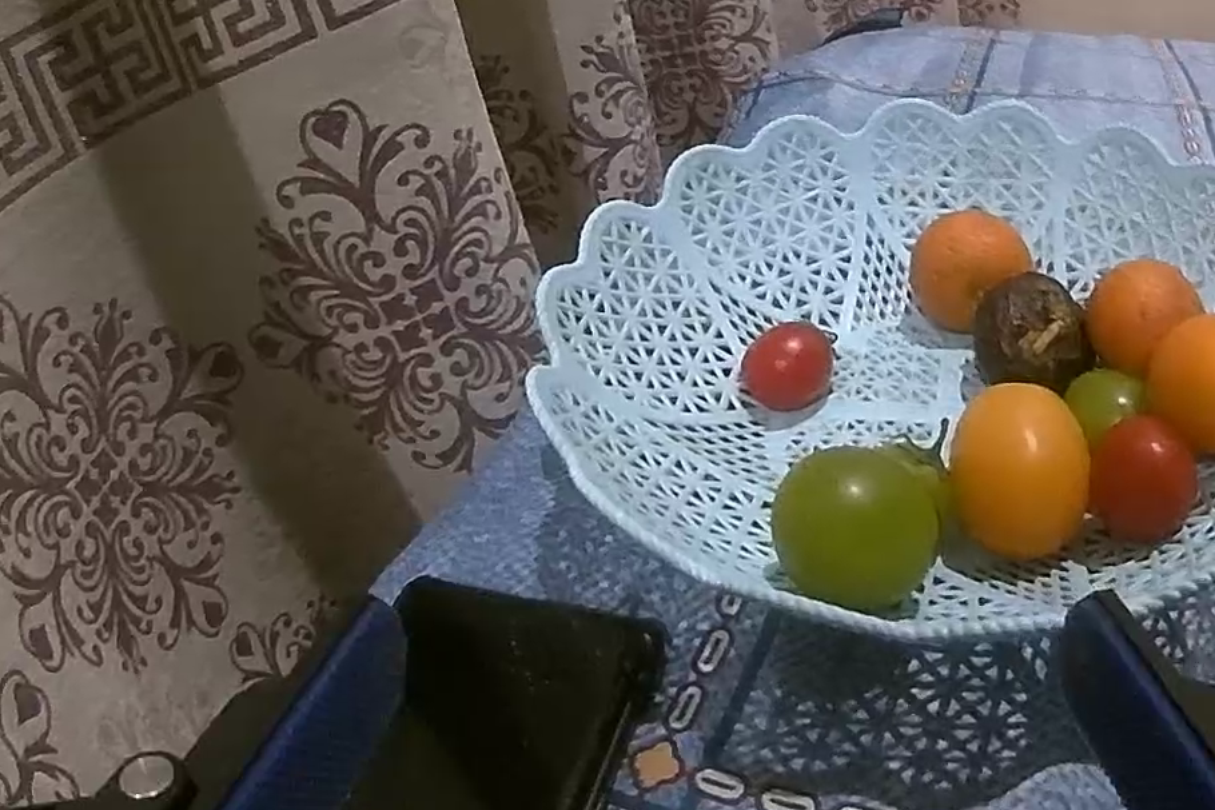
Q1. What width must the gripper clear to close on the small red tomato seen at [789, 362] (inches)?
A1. 1.0 inches

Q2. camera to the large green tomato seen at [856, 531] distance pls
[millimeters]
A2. 154 millimeters

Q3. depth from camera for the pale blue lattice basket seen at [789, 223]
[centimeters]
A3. 28.2 centimeters

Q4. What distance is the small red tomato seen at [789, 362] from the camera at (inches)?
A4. 9.3 inches

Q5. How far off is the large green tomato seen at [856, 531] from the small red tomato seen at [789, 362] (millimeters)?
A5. 89 millimeters

